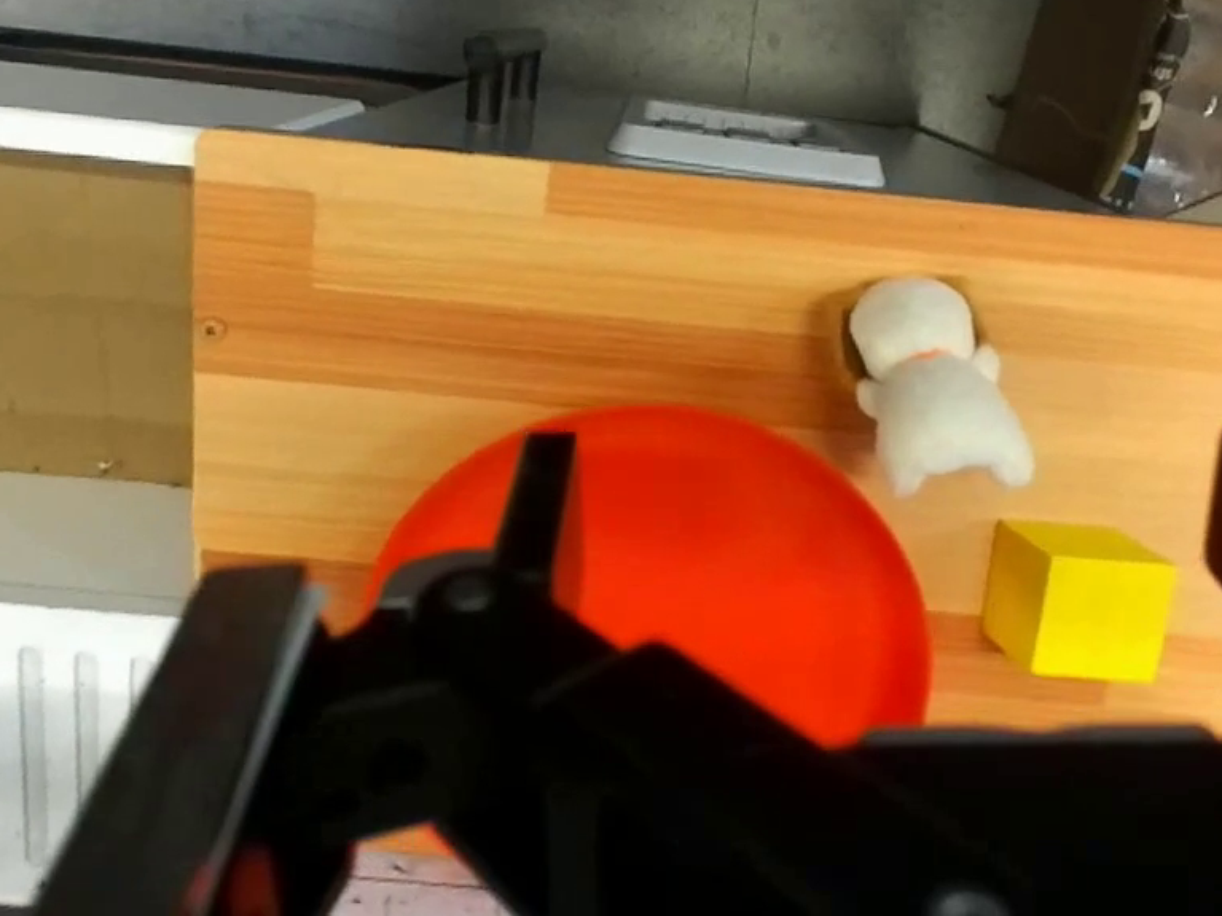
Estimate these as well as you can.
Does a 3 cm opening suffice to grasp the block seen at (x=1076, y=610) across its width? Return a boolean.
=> false
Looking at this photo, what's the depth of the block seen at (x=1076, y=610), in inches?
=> approximately 14.5 in
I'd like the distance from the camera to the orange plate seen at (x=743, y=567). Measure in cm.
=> approximately 38.8 cm
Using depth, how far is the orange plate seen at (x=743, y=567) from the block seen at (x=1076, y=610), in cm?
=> approximately 10.6 cm
